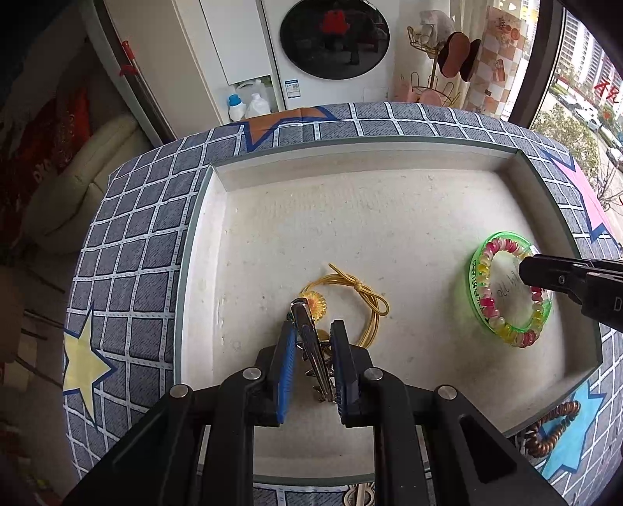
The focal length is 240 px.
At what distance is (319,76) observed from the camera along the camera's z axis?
2.971ft

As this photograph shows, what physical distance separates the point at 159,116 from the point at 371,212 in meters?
0.986

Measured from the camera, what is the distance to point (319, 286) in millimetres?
149

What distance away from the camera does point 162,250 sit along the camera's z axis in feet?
0.604

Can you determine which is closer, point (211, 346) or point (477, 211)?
point (211, 346)

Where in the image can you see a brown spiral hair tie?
[553, 428]

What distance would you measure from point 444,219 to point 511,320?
0.300ft

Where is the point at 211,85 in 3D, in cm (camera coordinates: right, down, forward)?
(-43.1, -76.3, 73.0)

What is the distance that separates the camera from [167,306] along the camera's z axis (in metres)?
0.161

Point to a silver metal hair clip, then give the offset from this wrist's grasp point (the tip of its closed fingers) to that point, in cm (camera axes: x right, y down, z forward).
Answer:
(306,331), offset (-0.4, -0.3, -1.5)

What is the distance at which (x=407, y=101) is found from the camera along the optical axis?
35.62 inches

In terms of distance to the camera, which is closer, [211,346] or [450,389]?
[450,389]

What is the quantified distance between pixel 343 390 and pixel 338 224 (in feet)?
0.401

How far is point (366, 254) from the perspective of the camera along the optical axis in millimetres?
156

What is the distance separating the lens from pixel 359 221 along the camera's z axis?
0.168 metres

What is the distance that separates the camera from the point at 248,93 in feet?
3.172

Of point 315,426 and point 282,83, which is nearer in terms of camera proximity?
point 315,426

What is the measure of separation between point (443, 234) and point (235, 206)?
6.51 inches

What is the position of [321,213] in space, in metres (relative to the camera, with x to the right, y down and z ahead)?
(0.005, -0.039, 0.175)

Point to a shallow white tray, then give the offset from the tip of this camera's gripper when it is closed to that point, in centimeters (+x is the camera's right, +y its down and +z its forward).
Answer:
(203, 218), offset (-7.9, -6.9, 2.6)

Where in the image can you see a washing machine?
[335, 39]

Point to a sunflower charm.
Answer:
(316, 305)
